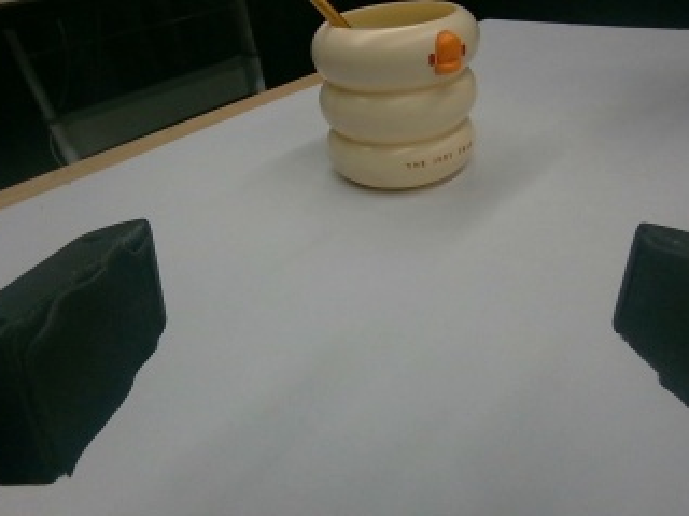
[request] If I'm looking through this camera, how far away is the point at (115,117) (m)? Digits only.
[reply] 1.665
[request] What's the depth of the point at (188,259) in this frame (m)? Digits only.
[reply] 0.279
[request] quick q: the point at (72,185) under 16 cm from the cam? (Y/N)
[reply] N
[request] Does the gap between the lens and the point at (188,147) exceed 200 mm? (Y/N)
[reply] Y
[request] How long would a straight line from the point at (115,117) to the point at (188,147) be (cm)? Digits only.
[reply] 145.7
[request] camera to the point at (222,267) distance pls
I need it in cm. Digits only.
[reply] 26.8
